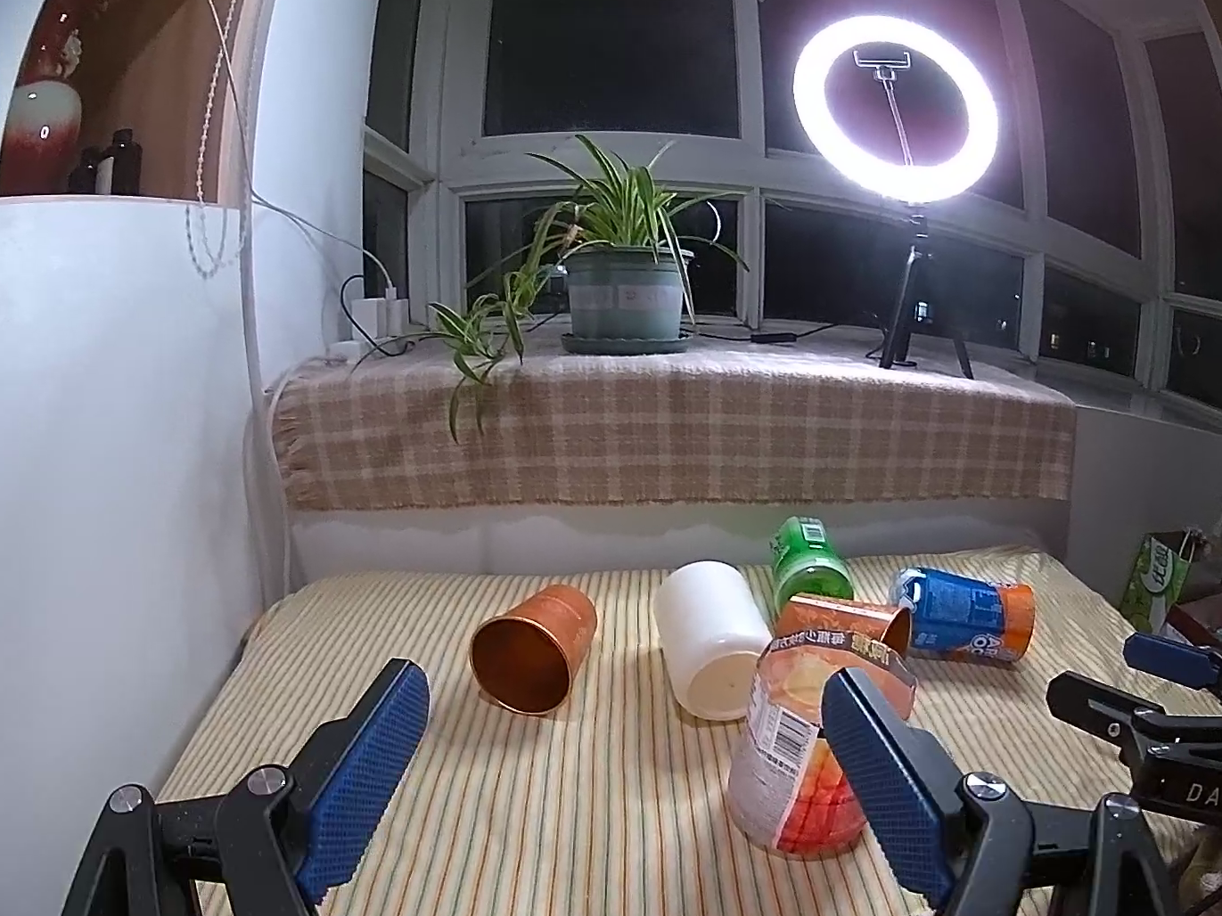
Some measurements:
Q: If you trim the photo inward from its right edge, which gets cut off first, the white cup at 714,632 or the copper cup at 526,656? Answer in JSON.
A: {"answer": "the white cup"}
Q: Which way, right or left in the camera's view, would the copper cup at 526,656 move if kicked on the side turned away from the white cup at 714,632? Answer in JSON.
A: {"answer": "right"}
